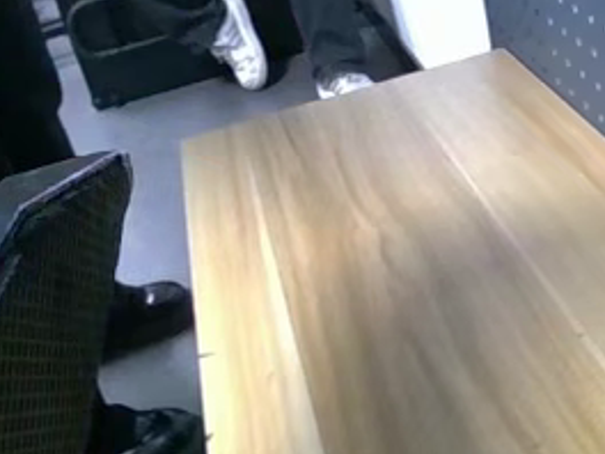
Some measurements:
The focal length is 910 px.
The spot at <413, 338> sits 48.1 centimetres from the camera.
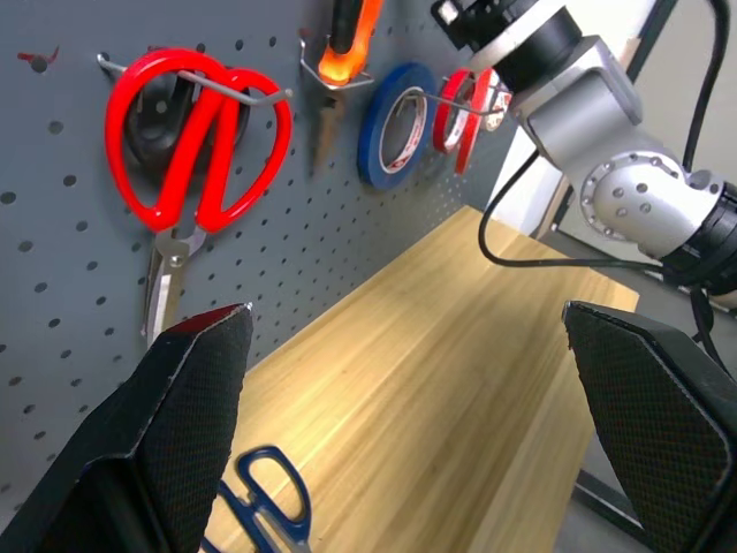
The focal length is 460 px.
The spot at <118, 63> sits 19.3 centimetres from the camera.
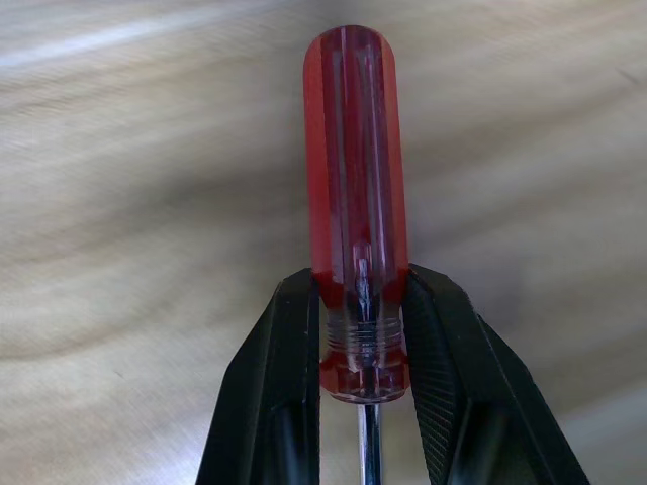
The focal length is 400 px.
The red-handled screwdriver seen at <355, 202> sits 8.9 centimetres from the camera.
